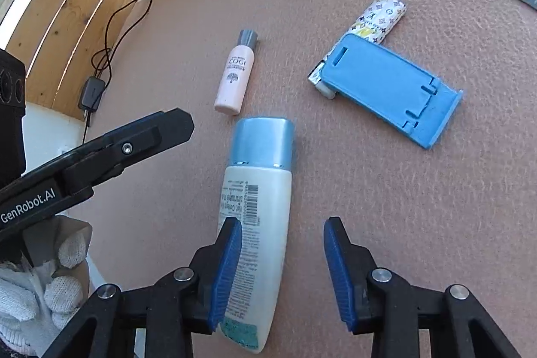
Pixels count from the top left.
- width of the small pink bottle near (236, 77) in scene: 2 centimeters
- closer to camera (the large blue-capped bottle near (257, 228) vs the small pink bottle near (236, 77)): the large blue-capped bottle
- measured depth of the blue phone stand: 13 centimeters
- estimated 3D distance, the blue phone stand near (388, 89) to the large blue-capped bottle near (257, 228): 10 centimeters
